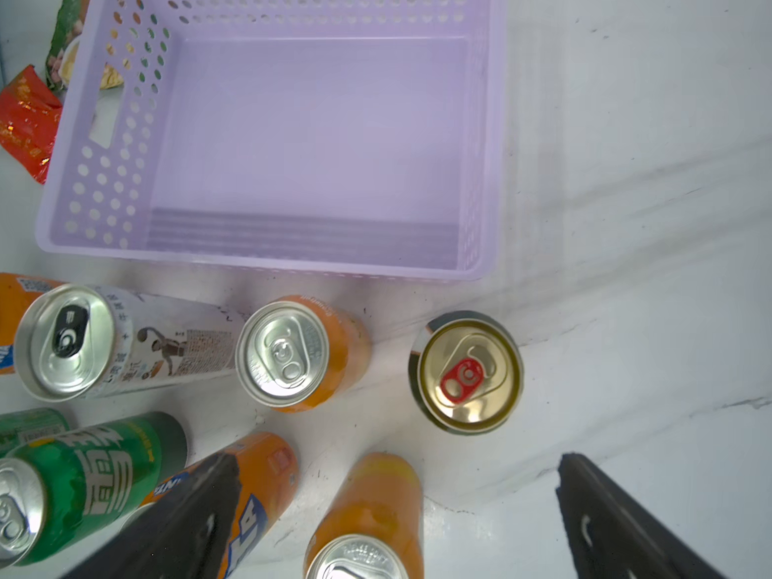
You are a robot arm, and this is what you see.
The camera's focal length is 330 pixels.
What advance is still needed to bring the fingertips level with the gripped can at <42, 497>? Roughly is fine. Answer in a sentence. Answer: To be level with the gripped can at <42, 497>, the gripper must still advance 5 cm.
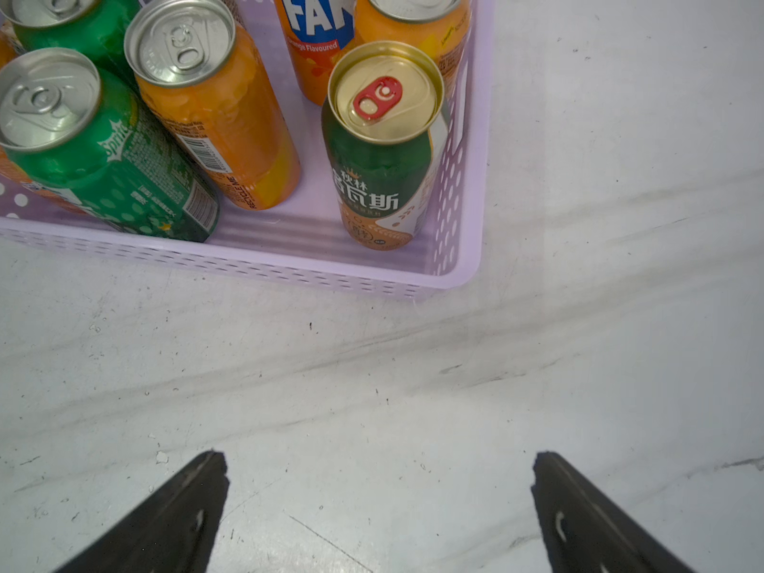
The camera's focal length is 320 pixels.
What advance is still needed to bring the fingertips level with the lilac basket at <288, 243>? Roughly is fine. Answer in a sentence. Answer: To be level with the lilac basket at <288, 243>, the gripper must still advance 18 cm.
